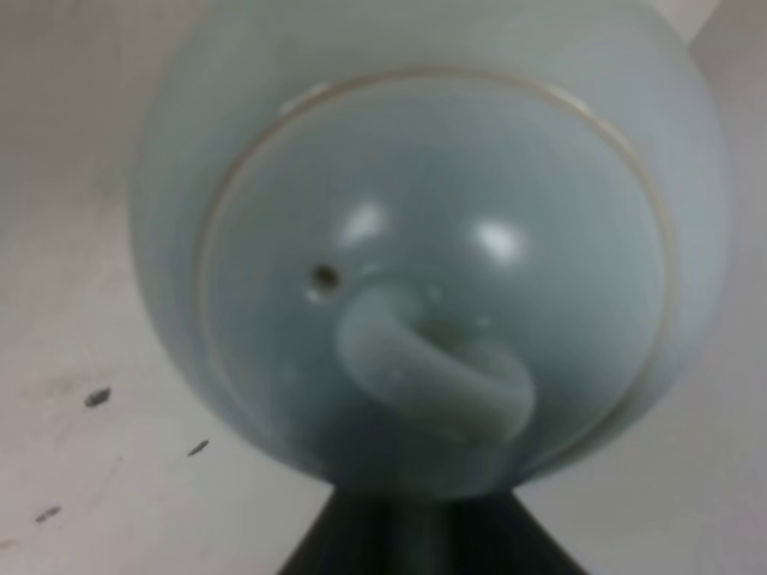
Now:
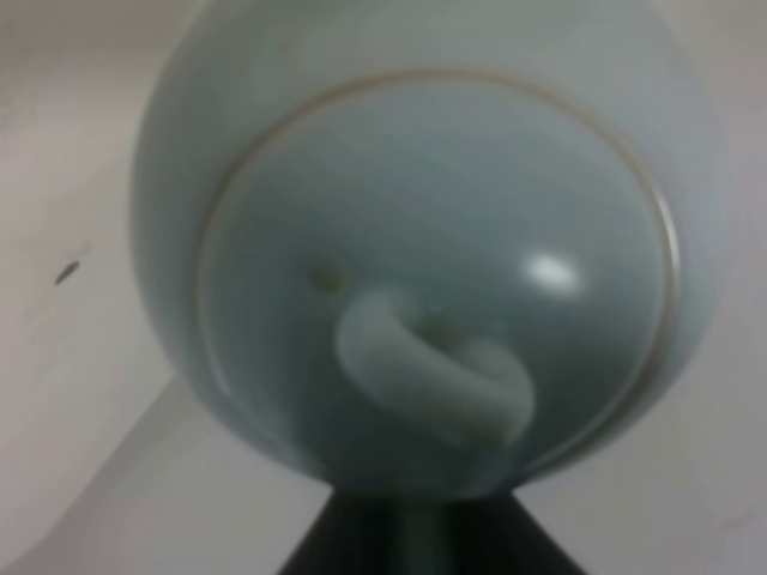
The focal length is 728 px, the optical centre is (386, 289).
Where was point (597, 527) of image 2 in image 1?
out of view
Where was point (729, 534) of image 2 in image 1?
out of view
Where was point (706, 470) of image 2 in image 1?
out of view
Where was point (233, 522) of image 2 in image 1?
out of view
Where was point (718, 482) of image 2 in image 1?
out of view
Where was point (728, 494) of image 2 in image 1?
out of view
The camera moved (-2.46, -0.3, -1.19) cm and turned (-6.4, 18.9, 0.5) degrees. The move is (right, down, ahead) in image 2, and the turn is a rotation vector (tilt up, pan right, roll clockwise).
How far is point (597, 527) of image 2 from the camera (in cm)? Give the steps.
Match in image 1: out of view, so can't triangulate
Depth by eye ≈ 45.8 cm
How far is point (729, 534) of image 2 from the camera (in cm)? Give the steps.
Match in image 1: out of view, so can't triangulate
Depth by eye ≈ 42.7 cm
